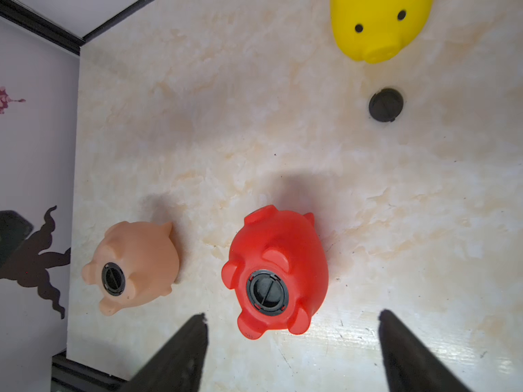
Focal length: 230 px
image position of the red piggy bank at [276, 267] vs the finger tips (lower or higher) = higher
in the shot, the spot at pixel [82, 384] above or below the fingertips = below
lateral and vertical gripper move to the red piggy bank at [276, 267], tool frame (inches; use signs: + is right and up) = (-0.6, -2.2)
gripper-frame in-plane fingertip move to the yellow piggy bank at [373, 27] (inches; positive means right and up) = (2.9, 4.9)
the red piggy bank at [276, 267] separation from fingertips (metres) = 0.111
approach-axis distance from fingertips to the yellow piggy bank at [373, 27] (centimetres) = 19.4
